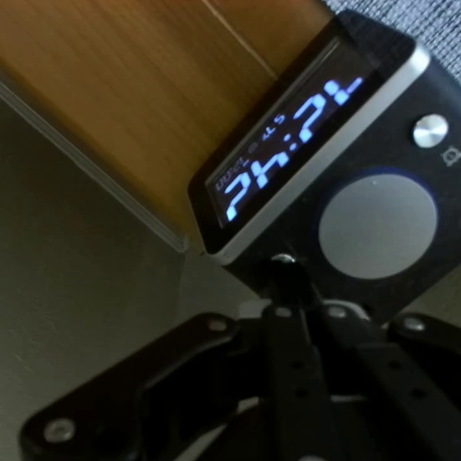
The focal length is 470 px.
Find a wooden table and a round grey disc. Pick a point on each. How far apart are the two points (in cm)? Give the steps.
Wooden table: at (171, 64), depth ≈ 20.4 cm
Round grey disc: at (378, 225), depth ≈ 15.9 cm
Offset in the image plane ≈ 10.2 cm
Depth offset = 20.4 - 15.9 = 4.5 cm
Straight-line distance = √(offset in the image plane² + depth offset²) = √(10.2² + 4.5²) = 11.1 cm
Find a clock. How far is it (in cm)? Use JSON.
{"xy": [351, 165], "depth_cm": 15.4}
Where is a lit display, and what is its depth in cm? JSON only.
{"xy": [294, 137], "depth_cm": 17.3}
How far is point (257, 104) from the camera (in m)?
0.210
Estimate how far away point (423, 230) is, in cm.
15.9
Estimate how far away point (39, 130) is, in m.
0.734
